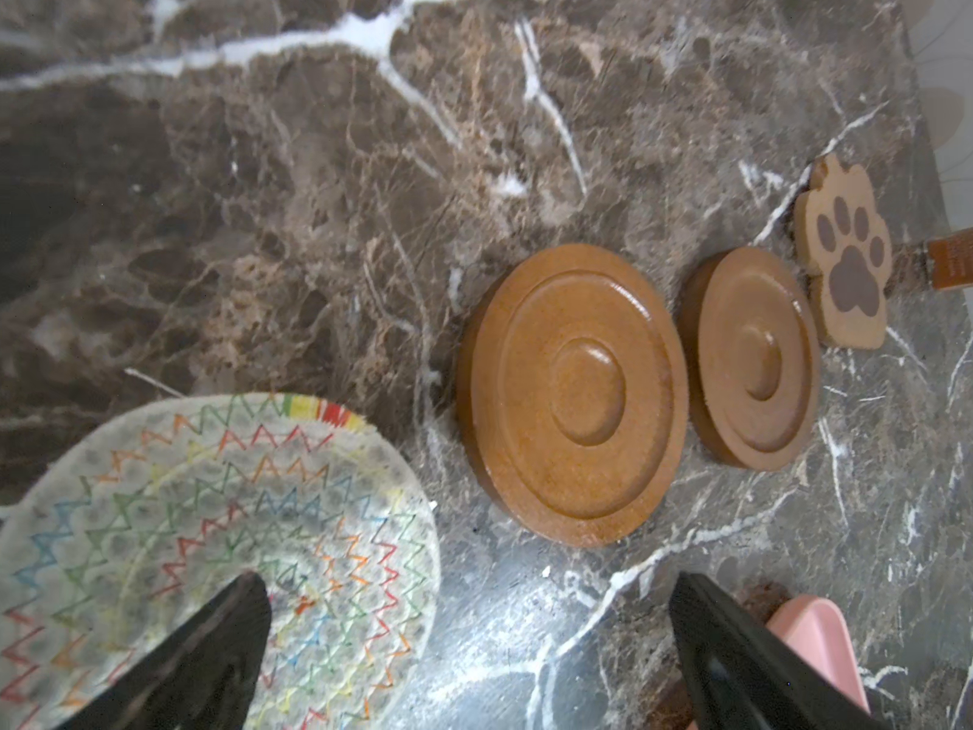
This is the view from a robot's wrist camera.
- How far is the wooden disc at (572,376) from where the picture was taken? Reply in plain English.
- The estimated depth of the wooden disc at (572,376) from the camera is 0.162 m.
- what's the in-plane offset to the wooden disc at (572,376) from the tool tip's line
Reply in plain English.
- Centering the claw on the wooden disc at (572,376) means moving it 0.041 m right and 0.011 m up.
